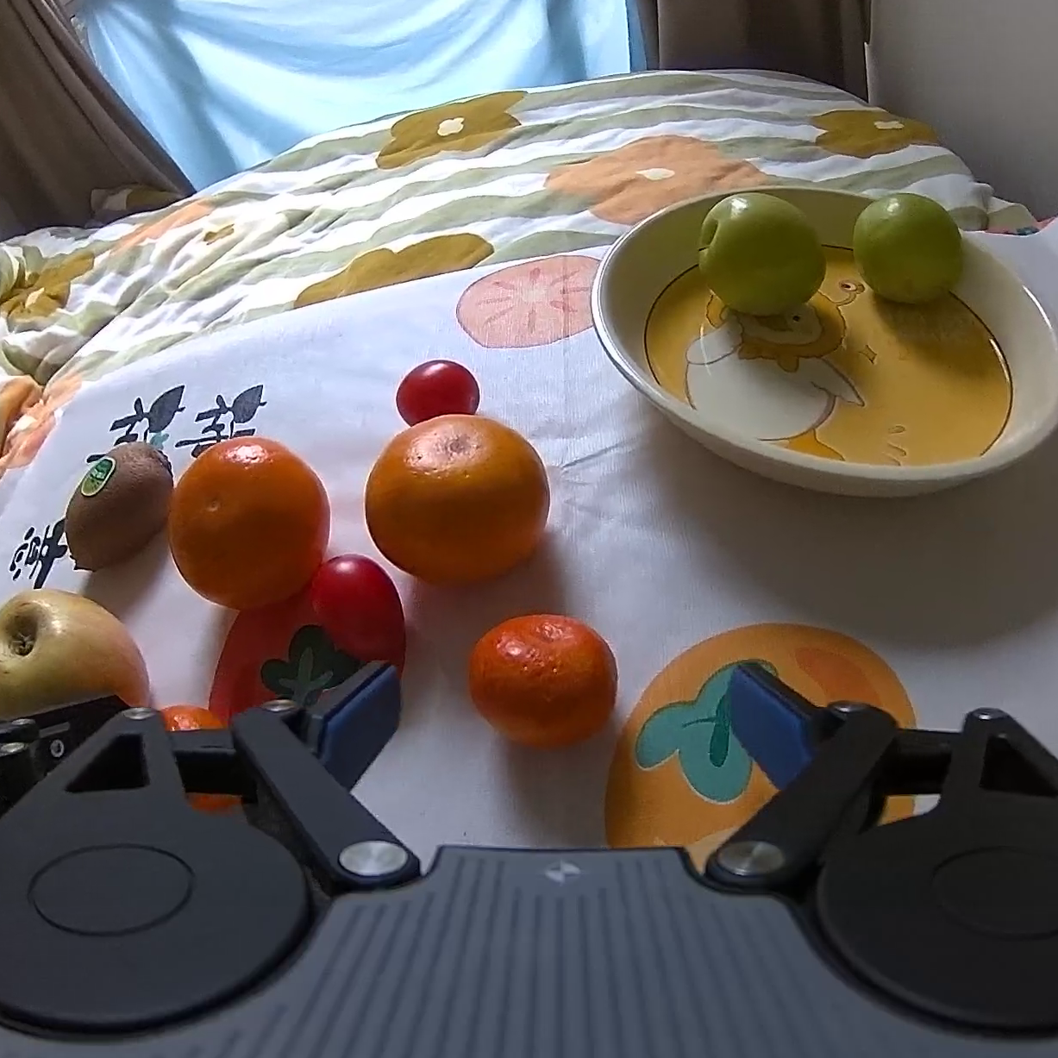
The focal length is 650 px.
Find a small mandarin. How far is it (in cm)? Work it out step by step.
Position in the image: (541, 674)
Opposite edges: (467, 681), (617, 681)
Apparent span = 617 - 467 = 150 px
Physical span ≈ 4.0 cm
Distance = focal length * physical span / apparent span = 650 * 4.0 / 150 = 17.3 cm
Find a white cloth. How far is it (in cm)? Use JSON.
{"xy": [810, 560], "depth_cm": 19.9}
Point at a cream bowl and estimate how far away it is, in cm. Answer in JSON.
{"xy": [1042, 396], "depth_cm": 19.0}
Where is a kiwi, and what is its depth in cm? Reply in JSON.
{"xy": [117, 506], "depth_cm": 23.3}
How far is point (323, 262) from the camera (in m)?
0.792
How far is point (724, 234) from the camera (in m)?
0.239
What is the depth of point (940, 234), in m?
0.229
